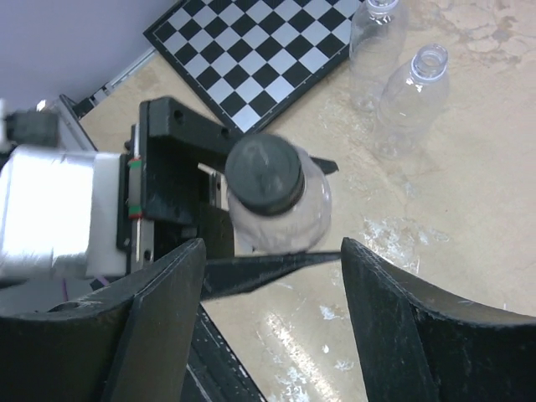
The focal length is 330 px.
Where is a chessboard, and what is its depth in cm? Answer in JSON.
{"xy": [249, 56], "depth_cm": 54.8}
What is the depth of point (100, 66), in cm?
62.2
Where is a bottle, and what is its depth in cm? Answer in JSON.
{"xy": [278, 188], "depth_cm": 12.2}
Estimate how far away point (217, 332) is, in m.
0.477
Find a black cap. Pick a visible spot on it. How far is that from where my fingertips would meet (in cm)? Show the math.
Where the fingertips would meet: at (271, 245), depth ≈ 14.9 cm
Black cap: at (263, 167), depth ≈ 12.3 cm
Forward = object depth − fingertip depth = 12.3 − 14.9 = -2.6 cm
Right of the fingertips ≈ -0.3 cm
Down from the fingertips ≈ -3.2 cm
Distance = √(forward² + right² + down²) = √((-2.6)² + (-0.3)² + (-3.2)²) = 4.1 cm
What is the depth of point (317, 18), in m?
0.539
